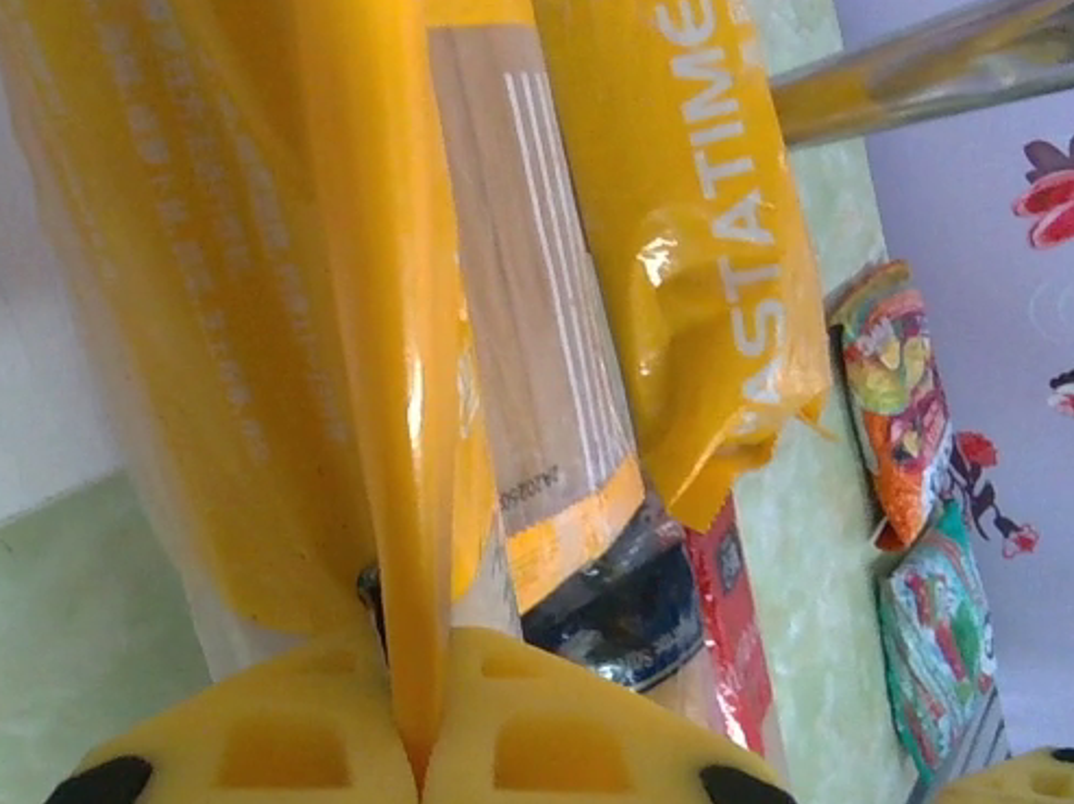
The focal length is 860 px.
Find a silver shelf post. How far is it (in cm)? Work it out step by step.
Pixel: (946, 44)
Endpoints: (934, 17), (969, 109)
Apparent span = sqrt((969 - 934)**2 + (109 - 17)**2) = 98 px
Actual span ~ 3.0 cm
Depth = focal length * actual span / apparent span = 860 * 3.0 / 98 = 26.3 cm
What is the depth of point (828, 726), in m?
0.476
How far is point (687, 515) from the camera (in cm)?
24.5
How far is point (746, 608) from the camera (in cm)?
35.9
